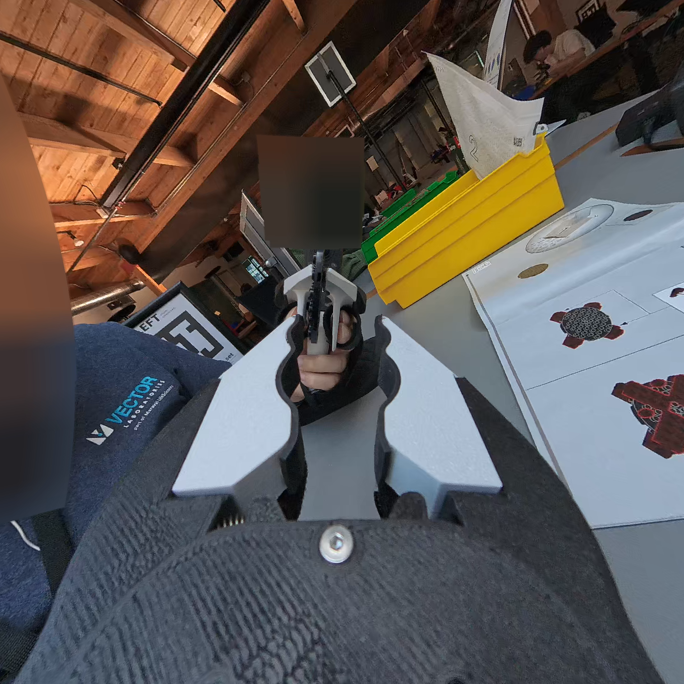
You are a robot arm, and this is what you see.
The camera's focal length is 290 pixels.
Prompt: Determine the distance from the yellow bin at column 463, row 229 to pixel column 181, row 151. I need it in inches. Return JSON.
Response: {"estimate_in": 229.5}

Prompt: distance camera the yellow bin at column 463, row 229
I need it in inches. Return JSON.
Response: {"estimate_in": 16.9}

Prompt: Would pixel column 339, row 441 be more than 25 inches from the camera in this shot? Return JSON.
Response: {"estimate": false}

